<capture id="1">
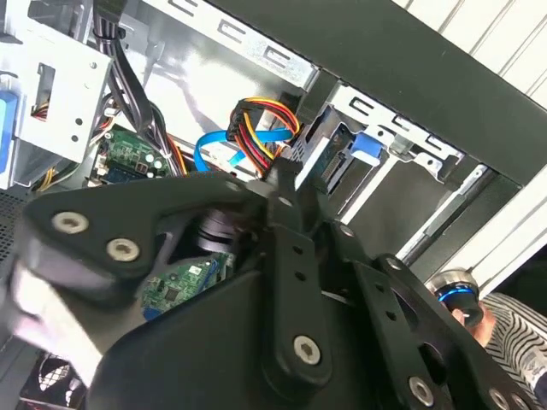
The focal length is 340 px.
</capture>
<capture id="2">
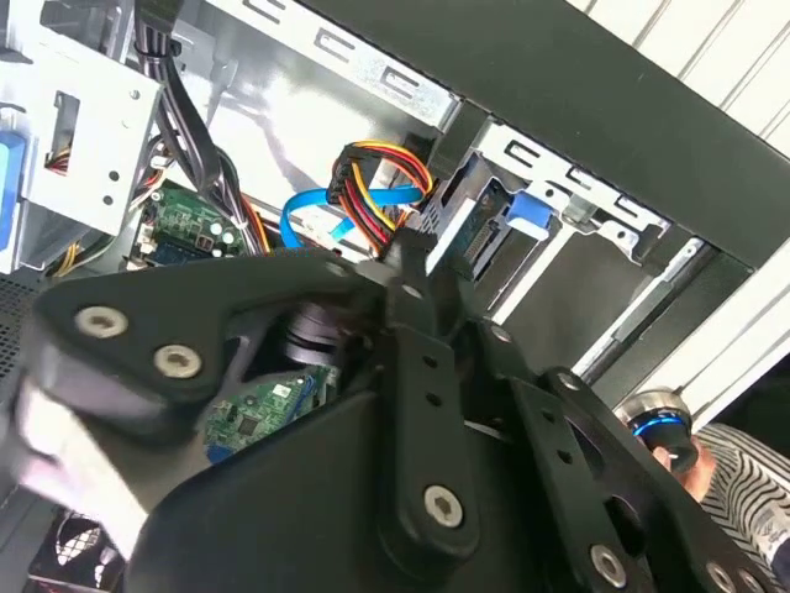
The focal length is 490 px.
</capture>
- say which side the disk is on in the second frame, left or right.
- right
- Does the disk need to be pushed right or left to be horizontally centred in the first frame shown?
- left
